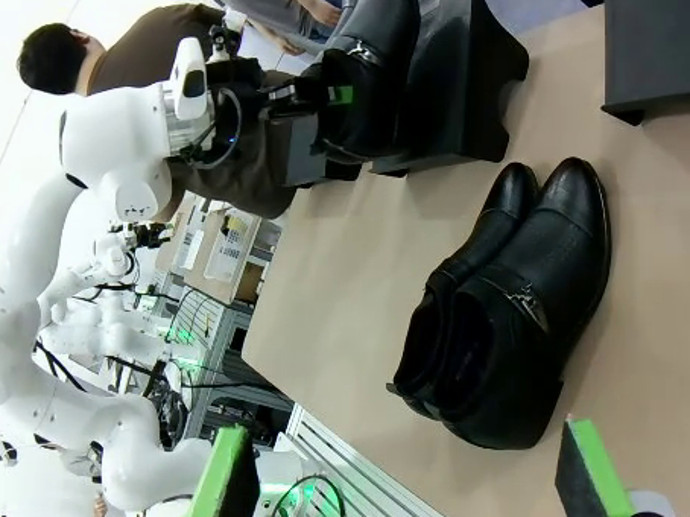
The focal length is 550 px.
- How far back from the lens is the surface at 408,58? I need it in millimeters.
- 632 millimeters from the camera.
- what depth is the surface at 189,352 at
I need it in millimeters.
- It's roughly 2401 millimeters from the lens.
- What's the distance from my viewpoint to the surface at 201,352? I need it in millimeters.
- The camera is 2219 millimeters from the surface at 201,352.
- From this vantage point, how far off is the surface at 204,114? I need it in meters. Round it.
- Roughly 0.56 meters.
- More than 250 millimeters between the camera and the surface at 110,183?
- Yes.
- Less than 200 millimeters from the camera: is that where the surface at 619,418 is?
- No.
